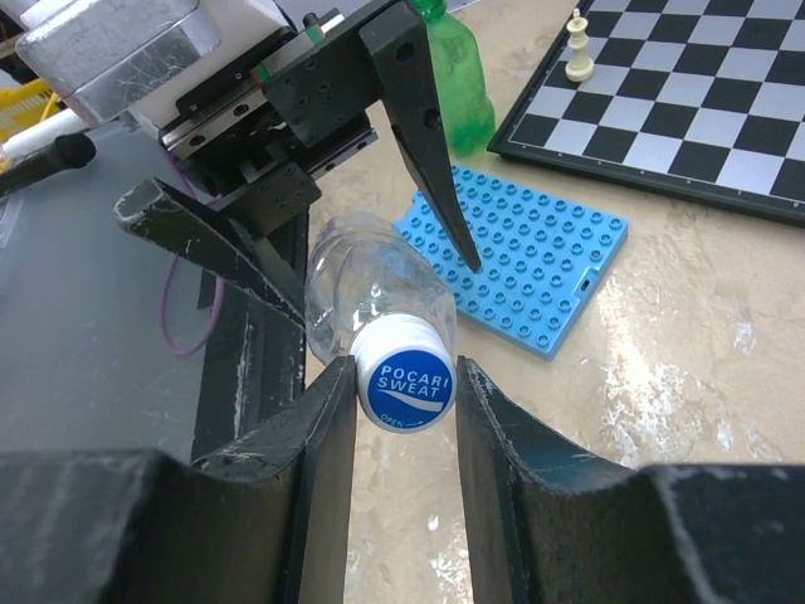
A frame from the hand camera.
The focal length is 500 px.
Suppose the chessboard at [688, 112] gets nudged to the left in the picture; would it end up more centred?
Yes.
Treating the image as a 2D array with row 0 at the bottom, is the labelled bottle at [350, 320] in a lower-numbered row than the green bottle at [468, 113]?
Yes.
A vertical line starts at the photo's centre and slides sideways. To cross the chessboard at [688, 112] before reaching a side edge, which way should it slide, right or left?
Right.
